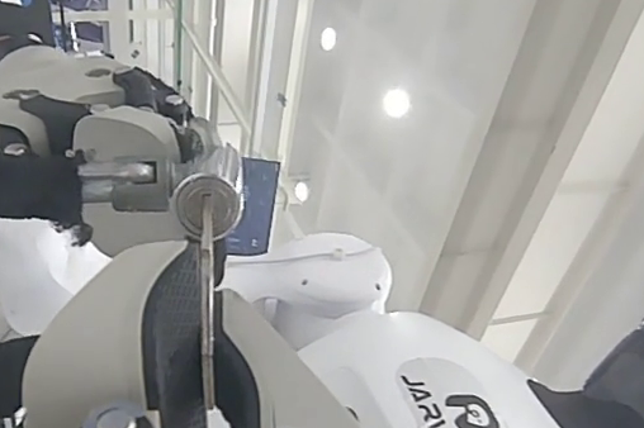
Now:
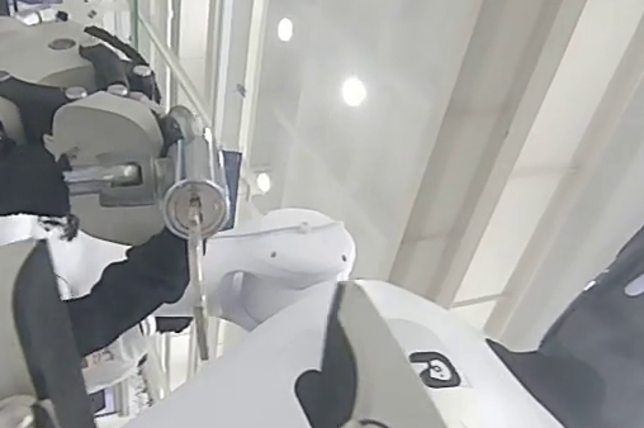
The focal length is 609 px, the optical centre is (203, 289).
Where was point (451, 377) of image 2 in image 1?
[490, 424]
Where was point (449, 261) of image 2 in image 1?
[489, 277]
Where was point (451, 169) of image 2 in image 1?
[495, 183]
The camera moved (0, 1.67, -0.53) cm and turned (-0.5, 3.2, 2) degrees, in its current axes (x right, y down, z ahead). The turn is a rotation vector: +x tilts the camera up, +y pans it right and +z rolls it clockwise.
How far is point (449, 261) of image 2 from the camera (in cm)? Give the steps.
In image 1: (489, 277)
Lens distortion: small
Without the rotation = (489, 277) rotated by (0.5, -3.2, -2) degrees = (448, 263)
Shift in y = 263 − 261 = 2 px, too small to triangulate
Depth by eye ≈ 504.0 cm
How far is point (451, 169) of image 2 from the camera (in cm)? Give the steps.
In image 1: (495, 183)
Lens distortion: small
Without the rotation = (495, 183) rotated by (0.5, -3.2, -2) degrees = (451, 171)
Shift in y = 171 − 169 = 2 px, too small to triangulate
Depth by eye ≈ 449.4 cm
